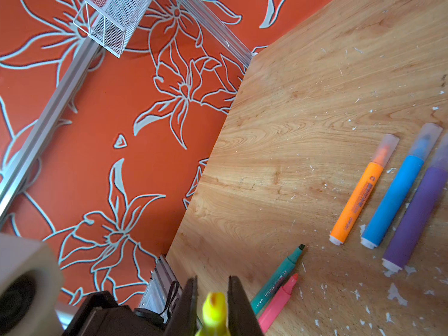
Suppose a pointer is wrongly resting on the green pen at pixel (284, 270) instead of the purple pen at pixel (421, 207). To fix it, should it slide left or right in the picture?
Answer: right
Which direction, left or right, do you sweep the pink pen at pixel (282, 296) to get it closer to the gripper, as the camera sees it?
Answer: left
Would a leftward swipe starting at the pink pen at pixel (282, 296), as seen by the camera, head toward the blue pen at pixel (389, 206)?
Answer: no
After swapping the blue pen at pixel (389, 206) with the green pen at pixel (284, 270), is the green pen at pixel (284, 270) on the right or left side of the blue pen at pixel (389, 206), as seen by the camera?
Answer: right
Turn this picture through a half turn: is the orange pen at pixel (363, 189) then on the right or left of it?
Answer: left
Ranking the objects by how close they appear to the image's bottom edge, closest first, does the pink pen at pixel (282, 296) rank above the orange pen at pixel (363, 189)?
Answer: yes
